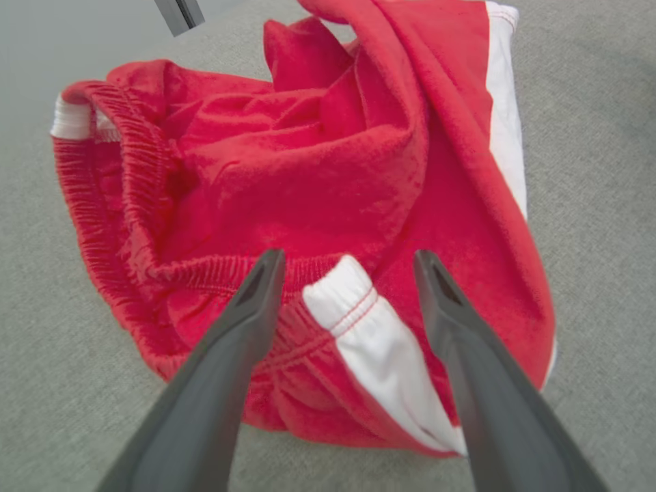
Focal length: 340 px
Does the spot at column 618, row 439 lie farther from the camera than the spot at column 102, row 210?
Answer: no
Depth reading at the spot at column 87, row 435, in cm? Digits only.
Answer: 14.6
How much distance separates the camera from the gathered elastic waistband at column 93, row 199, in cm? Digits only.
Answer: 16.7
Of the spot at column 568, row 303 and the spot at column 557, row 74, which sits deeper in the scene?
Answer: spot at column 557, row 74
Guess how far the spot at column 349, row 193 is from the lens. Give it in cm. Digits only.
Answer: 12.4
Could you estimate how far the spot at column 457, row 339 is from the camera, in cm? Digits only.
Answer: 7.1
